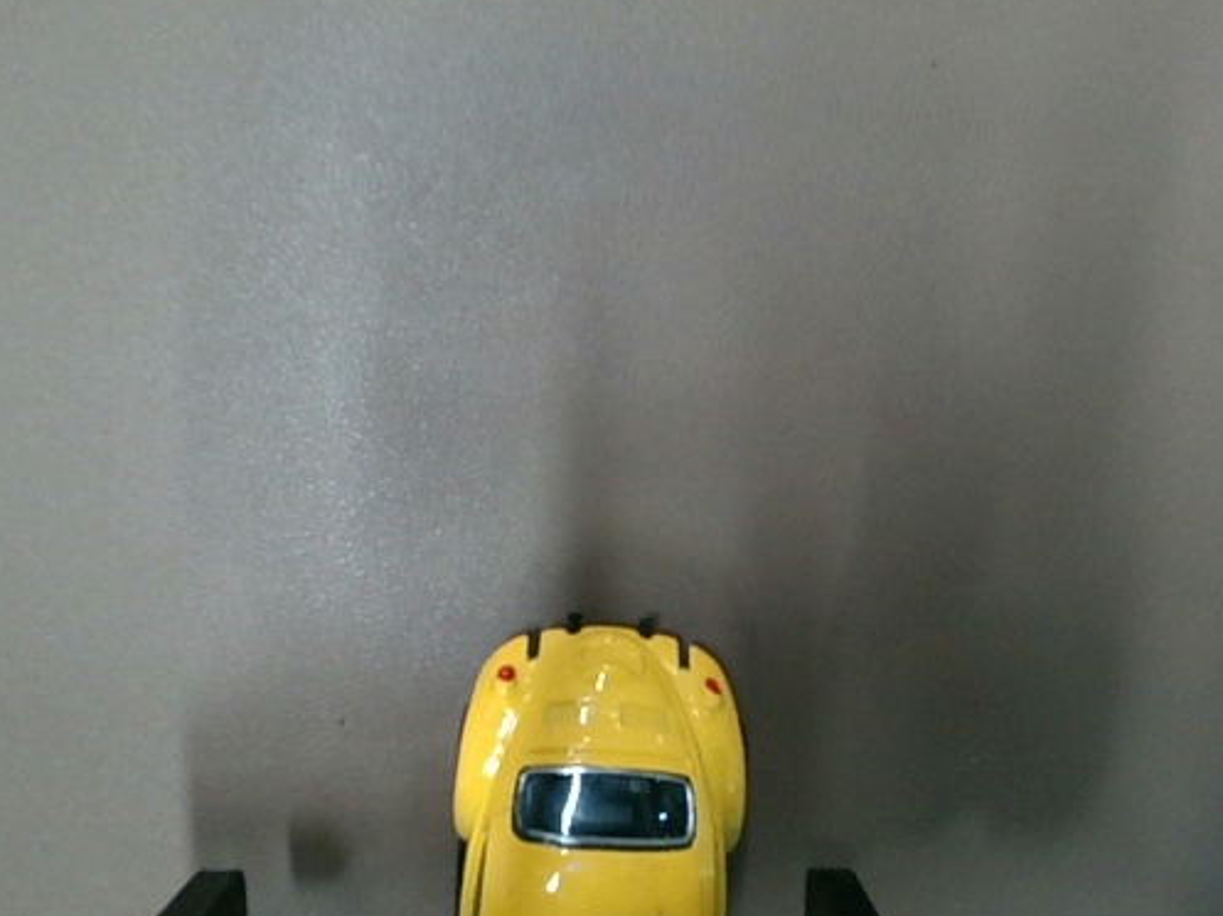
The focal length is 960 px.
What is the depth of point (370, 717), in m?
0.163
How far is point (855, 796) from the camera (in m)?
0.167
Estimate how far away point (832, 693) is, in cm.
16.4
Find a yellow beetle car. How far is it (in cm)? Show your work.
Pixel: (599, 774)
Edge pixels: (464, 861), (725, 875)
Span in pixels = √((725 − 464)² + (875 − 861)²) = 261 px
Real span ≈ 3.7 cm
Distance from the camera = focal length × real span ÷ span in pixels = 960 × 3.7 ÷ 261 = 13.6 cm
